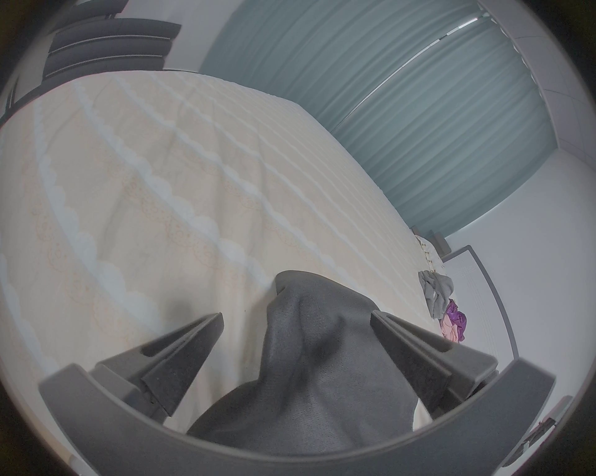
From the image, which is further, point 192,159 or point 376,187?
point 376,187

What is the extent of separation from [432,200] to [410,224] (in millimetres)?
356

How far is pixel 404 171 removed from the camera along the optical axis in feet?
4.135

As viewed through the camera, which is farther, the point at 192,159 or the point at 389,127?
the point at 389,127

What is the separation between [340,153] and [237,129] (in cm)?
68.1

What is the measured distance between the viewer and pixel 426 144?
1.043 m

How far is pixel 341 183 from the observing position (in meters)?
0.438

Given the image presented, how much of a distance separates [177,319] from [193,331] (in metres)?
0.027

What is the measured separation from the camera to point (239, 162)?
0.189 meters

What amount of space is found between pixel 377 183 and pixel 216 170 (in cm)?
159.2

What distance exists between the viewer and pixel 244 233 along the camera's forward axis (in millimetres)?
143

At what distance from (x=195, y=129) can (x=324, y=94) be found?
144.7cm

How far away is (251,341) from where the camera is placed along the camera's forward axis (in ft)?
0.331

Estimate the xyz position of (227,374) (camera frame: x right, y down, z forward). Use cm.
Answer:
(-4.5, 8.8, 7.9)

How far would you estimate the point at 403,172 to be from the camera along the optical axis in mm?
1272

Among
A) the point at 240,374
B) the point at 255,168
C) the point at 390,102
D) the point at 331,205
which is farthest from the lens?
the point at 390,102

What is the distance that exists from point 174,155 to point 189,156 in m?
0.016

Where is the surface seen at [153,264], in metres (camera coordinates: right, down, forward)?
(-0.093, 0.017, 0.082)

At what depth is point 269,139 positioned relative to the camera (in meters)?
0.286

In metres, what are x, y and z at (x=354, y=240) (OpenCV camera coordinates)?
(0.108, 0.004, 0.297)

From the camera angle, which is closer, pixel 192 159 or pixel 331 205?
pixel 192 159

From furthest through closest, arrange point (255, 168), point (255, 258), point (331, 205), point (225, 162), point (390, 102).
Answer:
point (390, 102) > point (331, 205) > point (255, 168) > point (225, 162) > point (255, 258)

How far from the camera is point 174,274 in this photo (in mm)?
89
